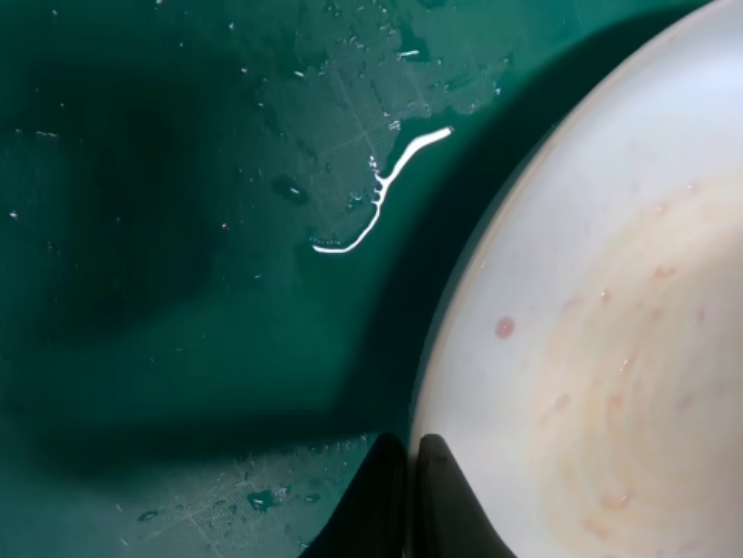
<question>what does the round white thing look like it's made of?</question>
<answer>it looks like glazed ceramic.</answer>
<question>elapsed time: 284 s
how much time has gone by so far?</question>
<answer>284 seconds have gone by.</answer>
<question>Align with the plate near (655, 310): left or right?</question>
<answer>Right</answer>
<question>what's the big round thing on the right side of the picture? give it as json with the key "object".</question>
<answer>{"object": "plate"}</answer>
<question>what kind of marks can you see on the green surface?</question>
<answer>it has thin scratches, some in a fine crosshatch pattern, along with little wet-looking spots.</answer>
